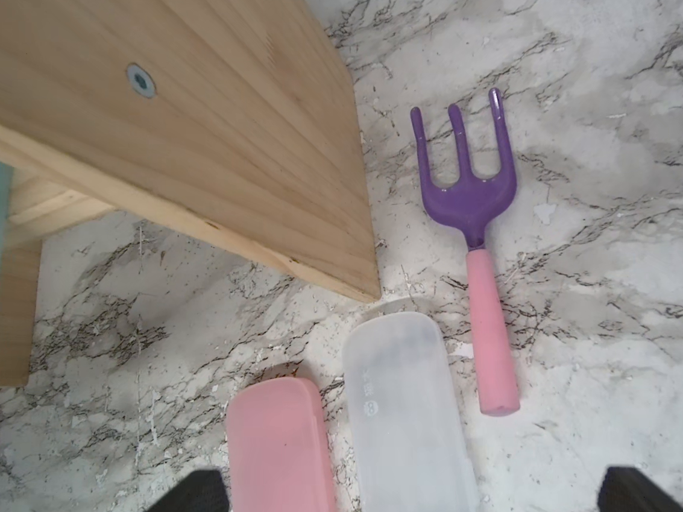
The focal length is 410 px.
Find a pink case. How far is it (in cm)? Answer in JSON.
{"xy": [286, 501], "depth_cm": 28.6}
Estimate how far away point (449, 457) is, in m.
0.267
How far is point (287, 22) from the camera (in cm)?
25.6
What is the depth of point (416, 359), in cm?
28.5
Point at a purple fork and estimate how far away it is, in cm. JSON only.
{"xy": [469, 200], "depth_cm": 30.0}
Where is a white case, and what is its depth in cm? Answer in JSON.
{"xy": [413, 471], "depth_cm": 27.0}
